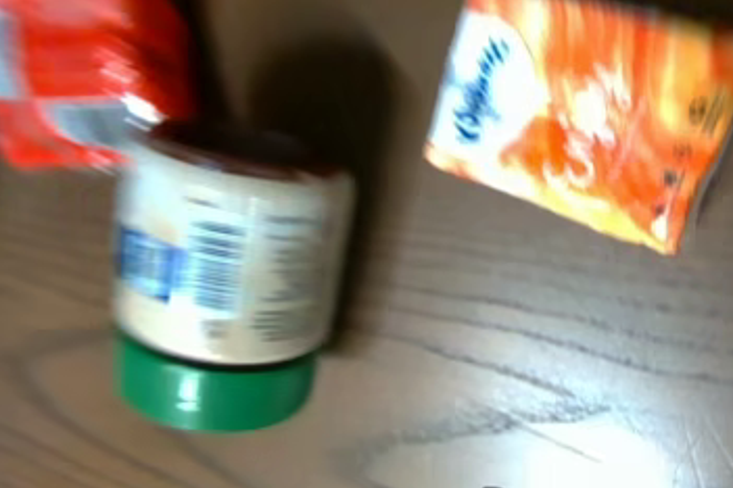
Ignore everything else; how wide is the packet at column 592, row 96?
A) 1.3 in
B) 2.8 in
B
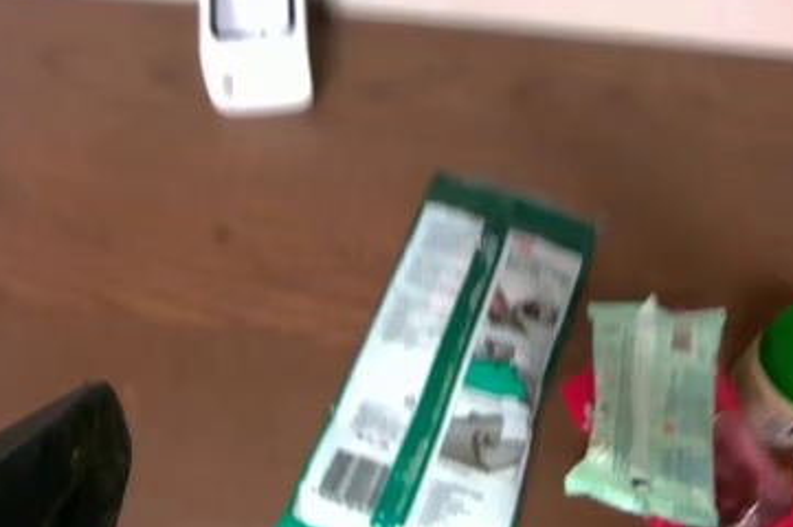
Ignore everything else; how wide is the barcode at column 354, row 477?
A) 1.5 in
B) 0.5 in
C) 0.8 in
A
